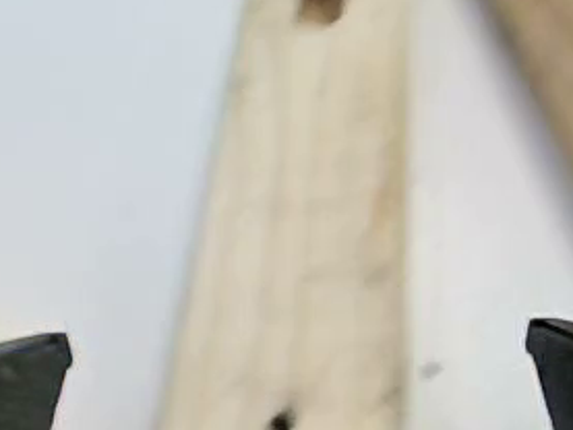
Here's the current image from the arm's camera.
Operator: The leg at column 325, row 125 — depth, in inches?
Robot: 5.5 in
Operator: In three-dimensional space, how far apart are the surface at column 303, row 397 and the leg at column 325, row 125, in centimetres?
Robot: 6.3 cm
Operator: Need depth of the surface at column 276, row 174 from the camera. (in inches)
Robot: 5.3 in
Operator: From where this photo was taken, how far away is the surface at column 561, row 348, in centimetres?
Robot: 8.9 cm
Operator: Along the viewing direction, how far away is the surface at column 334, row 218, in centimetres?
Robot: 12.5 cm
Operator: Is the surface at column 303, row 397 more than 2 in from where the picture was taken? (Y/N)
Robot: Y
